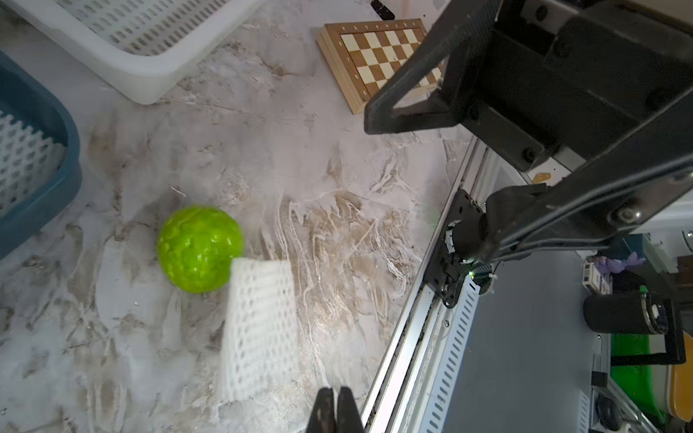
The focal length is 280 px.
how far the point at [88, 245] from the point at [360, 356]
(in inches)
11.9 inches
Is the point at [655, 68] less than 3 inches out from the lens? True or false?
false
What distance is the point at [493, 12] from the camera at in inches?
5.4 inches
Camera distance of the point at [360, 356] in inches?
13.6 inches
